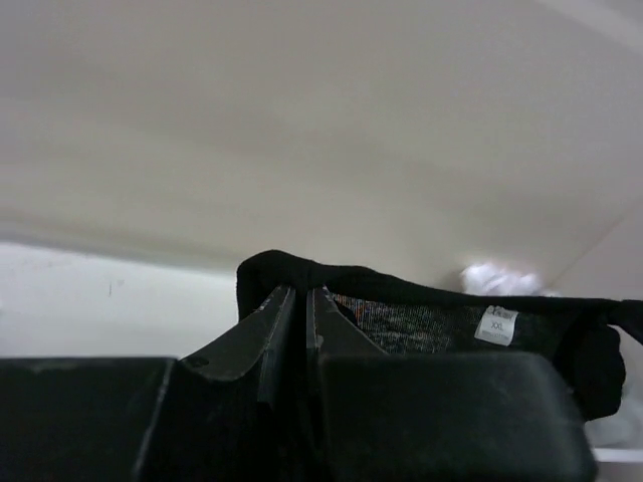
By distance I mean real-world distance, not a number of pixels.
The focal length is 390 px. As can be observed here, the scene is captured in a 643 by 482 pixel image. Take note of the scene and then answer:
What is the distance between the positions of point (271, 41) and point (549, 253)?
0.671 meters

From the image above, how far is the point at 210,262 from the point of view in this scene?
0.694m

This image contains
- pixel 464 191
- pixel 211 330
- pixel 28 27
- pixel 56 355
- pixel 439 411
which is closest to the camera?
pixel 439 411

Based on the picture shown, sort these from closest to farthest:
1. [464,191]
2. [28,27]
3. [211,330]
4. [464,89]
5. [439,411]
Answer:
[439,411]
[28,27]
[464,89]
[211,330]
[464,191]

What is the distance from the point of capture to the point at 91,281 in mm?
584

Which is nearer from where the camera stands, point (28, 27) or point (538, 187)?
point (28, 27)

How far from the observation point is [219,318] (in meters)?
0.619

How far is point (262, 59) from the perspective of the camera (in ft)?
1.588

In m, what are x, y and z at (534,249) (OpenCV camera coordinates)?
(0.442, 0.006, 0.778)

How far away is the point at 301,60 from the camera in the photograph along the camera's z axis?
1.608ft

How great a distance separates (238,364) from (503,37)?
57.7cm

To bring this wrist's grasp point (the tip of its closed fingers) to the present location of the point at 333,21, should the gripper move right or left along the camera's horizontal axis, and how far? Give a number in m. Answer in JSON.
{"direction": "right", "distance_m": 0.027}

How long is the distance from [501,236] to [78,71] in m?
0.725

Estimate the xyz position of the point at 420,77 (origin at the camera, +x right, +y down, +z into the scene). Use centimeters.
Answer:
(14.2, -22.6, 52.1)

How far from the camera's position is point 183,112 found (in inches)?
20.35

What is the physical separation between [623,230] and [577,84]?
1.110ft

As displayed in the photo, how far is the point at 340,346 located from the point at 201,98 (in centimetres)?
49.9

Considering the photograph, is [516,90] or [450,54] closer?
[450,54]

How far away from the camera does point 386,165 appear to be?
60.8 centimetres

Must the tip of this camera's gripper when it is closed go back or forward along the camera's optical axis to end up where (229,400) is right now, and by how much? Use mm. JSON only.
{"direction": "back", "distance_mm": 103}

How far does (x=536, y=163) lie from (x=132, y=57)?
2.016ft

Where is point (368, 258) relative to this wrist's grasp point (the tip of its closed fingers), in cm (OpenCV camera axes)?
(10.7, 0.6, 59.4)

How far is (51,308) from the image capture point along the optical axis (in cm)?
52.9

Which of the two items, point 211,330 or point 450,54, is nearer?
point 450,54

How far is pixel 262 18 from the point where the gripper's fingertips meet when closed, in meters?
0.419

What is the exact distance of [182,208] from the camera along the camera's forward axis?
24.33 inches

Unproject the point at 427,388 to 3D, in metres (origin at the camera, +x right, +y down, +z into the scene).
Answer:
(0.009, 0.012, 0.032)
